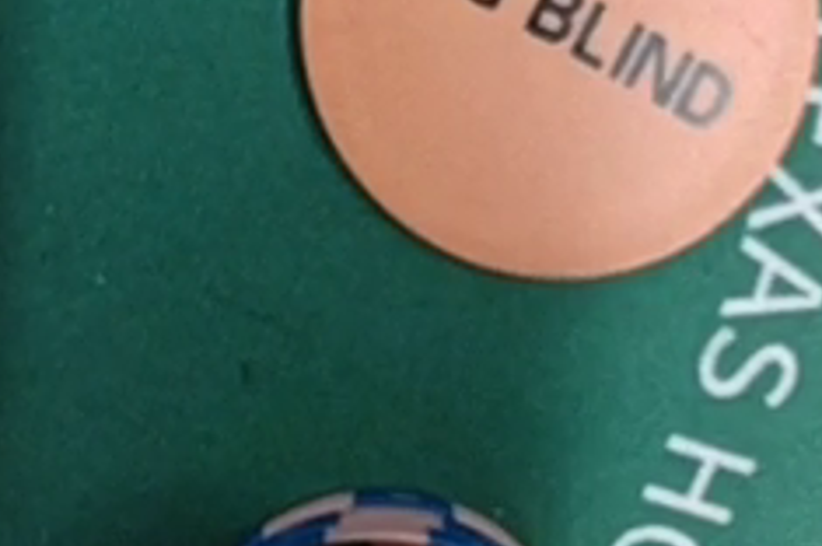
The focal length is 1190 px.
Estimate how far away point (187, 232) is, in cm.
11.6
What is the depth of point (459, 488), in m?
0.121
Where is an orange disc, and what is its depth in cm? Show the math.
Position in the image: (557, 19)
Edge pixels: (302, 17), (816, 17)
Span in the image = 816 - 302 = 514 px
Real span ≈ 4.9 cm
Depth = focal length × real span / span in the image = 1190 × 4.9 / 514 = 11.3 cm
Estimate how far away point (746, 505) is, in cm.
12.0
